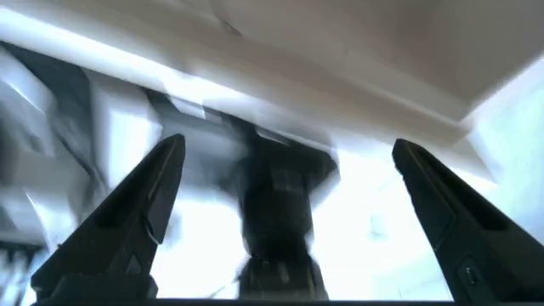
Guess how far the surface at (449, 17) is from the lens. (in m) A rough figure will do. Answer: Approx. 0.23 m.
Guess how far the surface at (425, 31) is from the lens. (in m) A rough figure will do. Answer: Approx. 0.25 m.
Guess how far the surface at (432, 14) is from the lens. (in m) A rough figure will do. Answer: Approx. 0.25 m.
If you stretched a string from the surface at (432, 14) straight to the surface at (449, 17), how long would it be, in m? A rough figure will do. Answer: Approx. 0.02 m.
